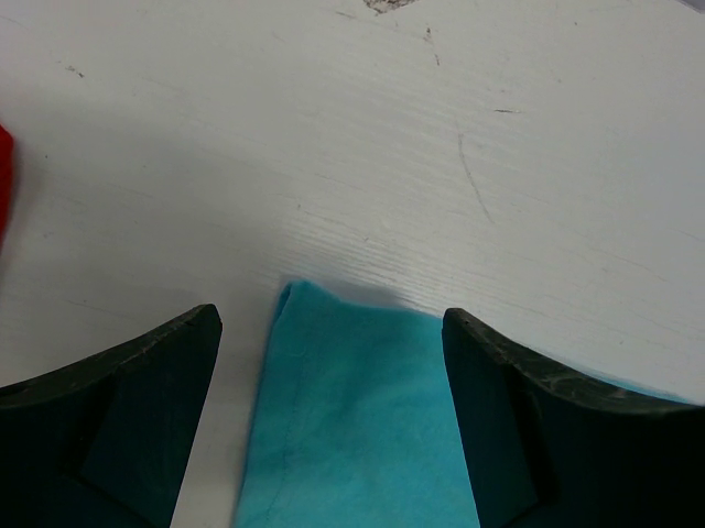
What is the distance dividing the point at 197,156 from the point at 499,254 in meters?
0.13

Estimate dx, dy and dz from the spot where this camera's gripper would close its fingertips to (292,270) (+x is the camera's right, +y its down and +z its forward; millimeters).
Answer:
(-14, -16, 16)

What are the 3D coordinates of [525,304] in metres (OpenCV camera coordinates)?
(0.079, 0.016, 0.188)

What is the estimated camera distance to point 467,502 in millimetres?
186

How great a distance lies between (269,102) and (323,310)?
0.266ft

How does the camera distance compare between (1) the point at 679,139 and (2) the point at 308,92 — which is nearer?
(2) the point at 308,92

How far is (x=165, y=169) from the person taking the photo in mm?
154

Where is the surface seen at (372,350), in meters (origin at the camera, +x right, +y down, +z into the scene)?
(0.011, 0.033, 0.173)

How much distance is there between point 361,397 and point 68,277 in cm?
11.6

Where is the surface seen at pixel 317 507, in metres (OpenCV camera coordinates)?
(-0.011, 0.096, 0.171)

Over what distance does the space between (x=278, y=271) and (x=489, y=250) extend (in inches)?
3.50

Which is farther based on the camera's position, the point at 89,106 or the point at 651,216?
the point at 651,216

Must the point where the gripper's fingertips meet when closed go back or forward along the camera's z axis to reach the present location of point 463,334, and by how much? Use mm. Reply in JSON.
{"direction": "back", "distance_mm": 26}

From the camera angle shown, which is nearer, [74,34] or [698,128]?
[74,34]

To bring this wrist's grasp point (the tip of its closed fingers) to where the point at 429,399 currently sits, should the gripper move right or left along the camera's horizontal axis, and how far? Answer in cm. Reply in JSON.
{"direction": "right", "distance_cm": 4.1}

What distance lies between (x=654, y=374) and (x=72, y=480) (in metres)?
0.24

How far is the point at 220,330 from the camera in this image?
0.16 m

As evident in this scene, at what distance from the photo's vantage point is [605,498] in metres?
0.06

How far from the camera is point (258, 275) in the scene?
162 millimetres

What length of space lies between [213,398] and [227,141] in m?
0.10

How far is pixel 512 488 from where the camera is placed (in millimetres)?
88

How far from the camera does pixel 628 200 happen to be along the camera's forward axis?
197 mm

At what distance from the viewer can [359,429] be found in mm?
173

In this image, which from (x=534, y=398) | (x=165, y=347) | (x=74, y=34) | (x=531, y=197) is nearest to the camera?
(x=534, y=398)

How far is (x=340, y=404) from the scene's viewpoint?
17.1cm

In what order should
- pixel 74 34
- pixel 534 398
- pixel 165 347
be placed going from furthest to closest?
pixel 74 34 → pixel 165 347 → pixel 534 398

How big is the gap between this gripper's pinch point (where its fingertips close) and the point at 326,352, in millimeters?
25
